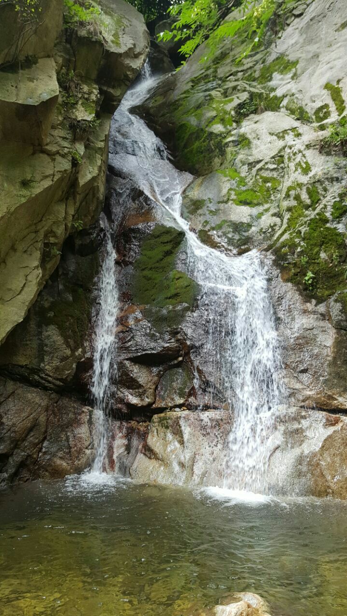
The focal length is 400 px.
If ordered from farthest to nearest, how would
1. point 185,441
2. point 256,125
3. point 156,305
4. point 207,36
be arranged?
point 207,36 > point 256,125 > point 156,305 > point 185,441

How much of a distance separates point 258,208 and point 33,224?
17.6 ft

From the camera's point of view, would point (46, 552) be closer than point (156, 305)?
Yes

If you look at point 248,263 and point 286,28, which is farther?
point 286,28

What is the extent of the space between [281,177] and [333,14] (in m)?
4.99

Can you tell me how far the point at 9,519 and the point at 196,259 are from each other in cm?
579

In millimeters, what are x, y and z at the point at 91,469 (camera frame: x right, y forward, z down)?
(-1440, 7071, 2835)

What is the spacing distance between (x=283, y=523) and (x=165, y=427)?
277cm

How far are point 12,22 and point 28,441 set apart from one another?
6.43 m

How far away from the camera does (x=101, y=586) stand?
10.3ft

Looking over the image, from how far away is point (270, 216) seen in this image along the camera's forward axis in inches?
372

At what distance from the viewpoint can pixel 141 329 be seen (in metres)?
7.91

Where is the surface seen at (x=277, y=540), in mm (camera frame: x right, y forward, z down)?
(1044, 4071, 2345)

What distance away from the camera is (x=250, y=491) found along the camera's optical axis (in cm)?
601

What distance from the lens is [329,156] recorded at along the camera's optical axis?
8.96 m

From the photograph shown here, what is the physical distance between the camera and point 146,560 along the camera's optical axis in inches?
142

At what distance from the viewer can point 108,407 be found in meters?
7.64

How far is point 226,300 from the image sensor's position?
7961mm

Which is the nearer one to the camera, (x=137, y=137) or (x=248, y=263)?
(x=248, y=263)

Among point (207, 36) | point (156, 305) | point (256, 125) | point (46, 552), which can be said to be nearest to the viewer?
point (46, 552)

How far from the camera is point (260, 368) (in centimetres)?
722

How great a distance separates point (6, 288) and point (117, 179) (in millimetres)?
5153

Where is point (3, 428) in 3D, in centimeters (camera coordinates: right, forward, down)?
(-282, 669, 200)
